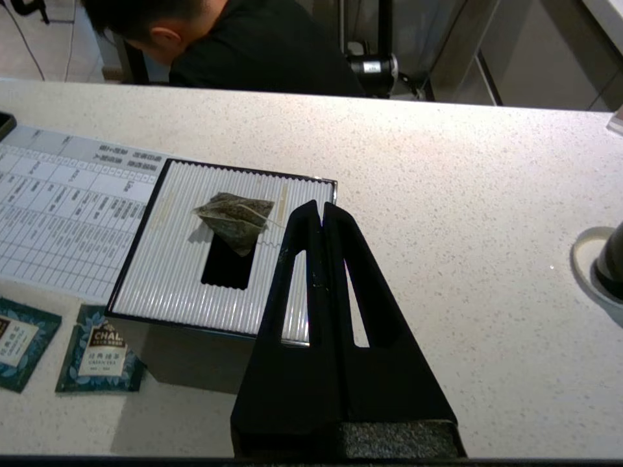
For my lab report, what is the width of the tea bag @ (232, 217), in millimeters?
Approximately 41 millimeters

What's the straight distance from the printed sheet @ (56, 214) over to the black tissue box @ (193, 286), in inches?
Approximately 11.8 inches

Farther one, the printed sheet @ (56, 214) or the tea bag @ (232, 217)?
The printed sheet

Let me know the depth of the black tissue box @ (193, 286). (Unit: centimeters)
Approximately 27.1 centimeters

